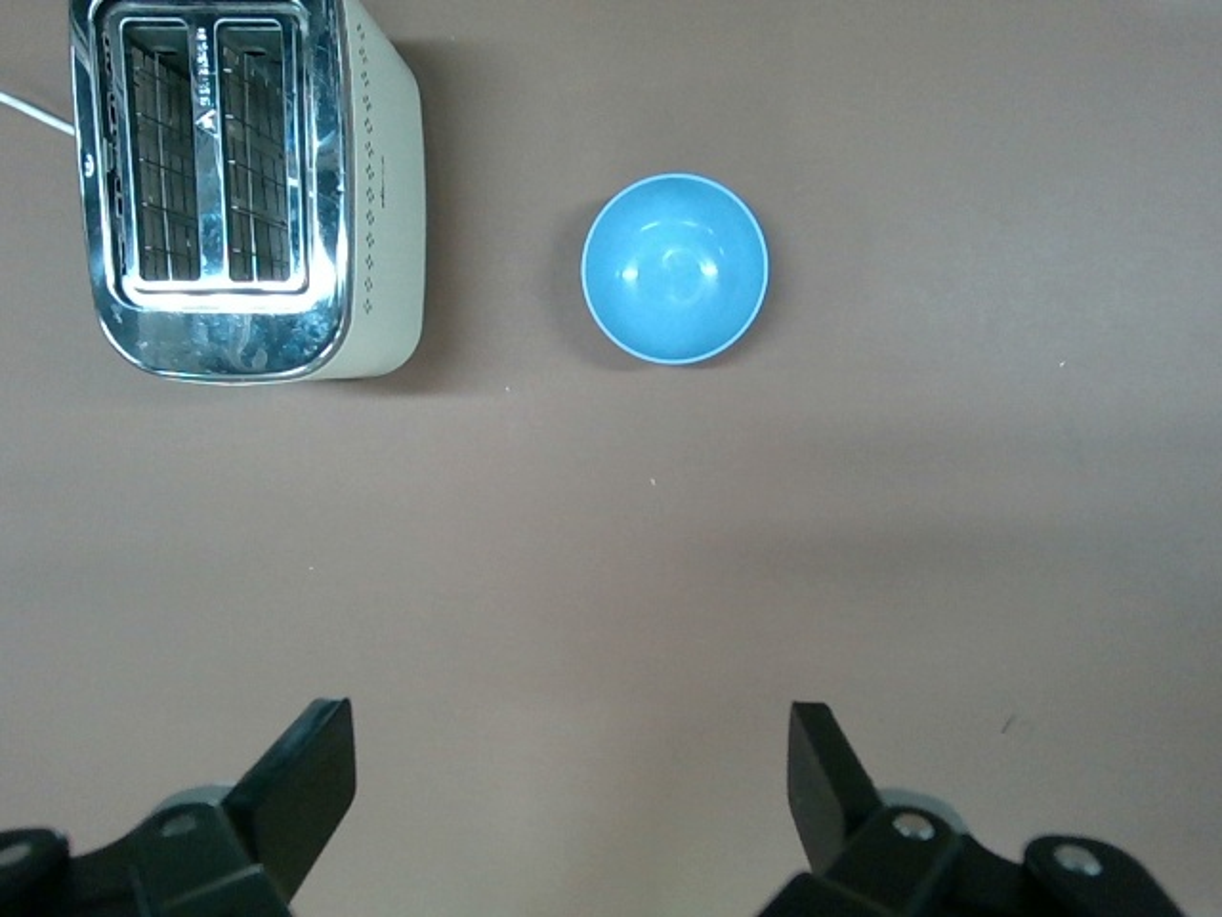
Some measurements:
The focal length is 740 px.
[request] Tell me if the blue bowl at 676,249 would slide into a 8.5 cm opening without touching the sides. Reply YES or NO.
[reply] NO.
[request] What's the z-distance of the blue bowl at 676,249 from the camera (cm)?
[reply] About 57.2 cm.
